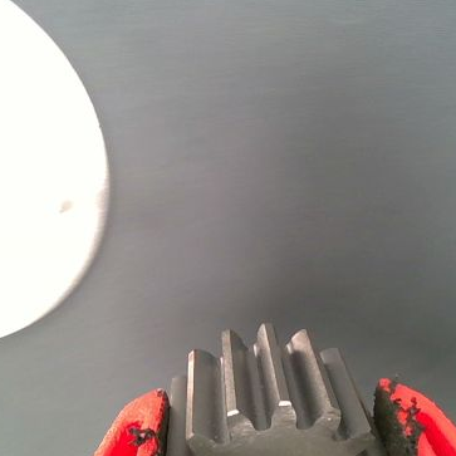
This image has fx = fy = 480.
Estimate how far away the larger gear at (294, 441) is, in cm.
8.1
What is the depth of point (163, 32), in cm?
16.2
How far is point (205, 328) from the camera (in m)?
0.203
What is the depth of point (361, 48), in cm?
16.6
